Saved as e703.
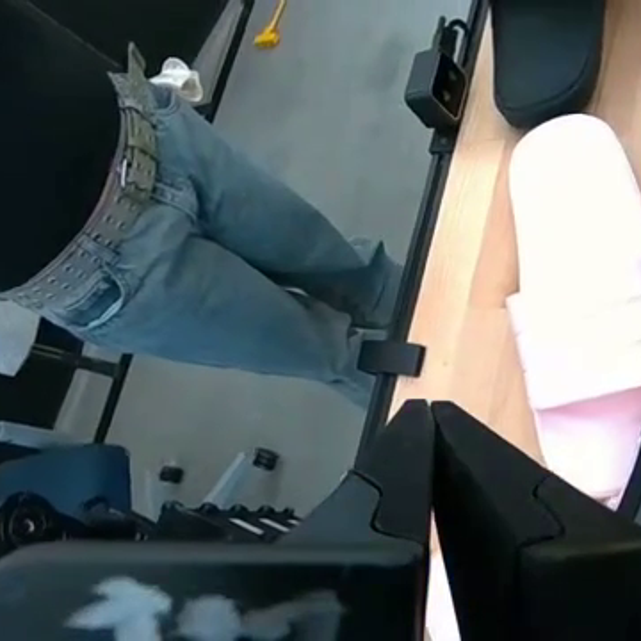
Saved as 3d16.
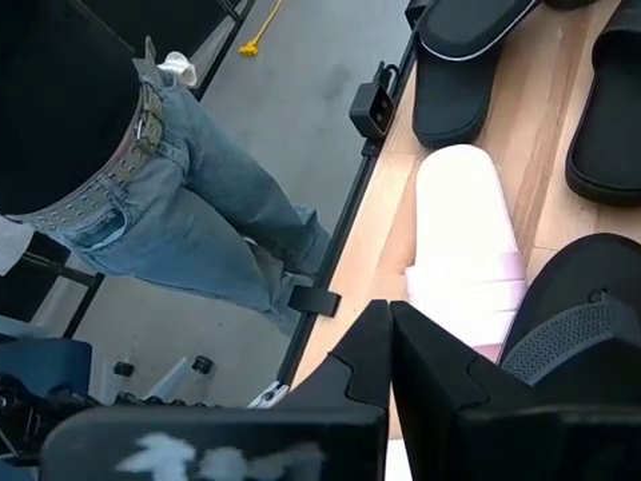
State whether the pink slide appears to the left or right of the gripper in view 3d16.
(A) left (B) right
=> B
